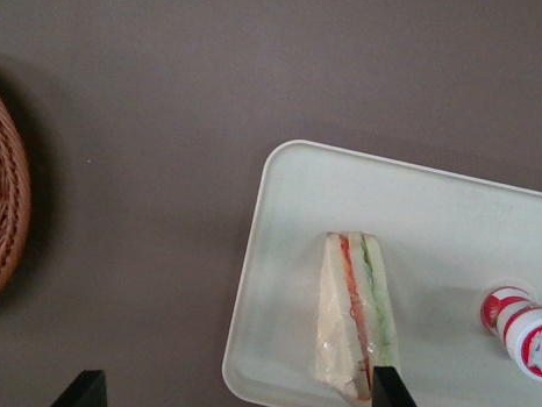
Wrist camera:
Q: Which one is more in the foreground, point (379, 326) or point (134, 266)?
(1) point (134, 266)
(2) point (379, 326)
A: 2
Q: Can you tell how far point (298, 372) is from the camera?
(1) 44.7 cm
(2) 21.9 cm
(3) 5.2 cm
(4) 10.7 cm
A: 1
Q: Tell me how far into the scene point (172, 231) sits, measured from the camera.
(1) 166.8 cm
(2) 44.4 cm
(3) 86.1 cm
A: 2
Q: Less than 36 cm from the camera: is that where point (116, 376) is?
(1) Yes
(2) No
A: 2
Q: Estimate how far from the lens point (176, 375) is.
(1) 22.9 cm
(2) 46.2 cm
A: 2
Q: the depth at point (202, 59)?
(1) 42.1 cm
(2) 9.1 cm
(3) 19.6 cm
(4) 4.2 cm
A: 1
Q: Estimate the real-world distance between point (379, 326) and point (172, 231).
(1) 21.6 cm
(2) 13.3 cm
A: 1
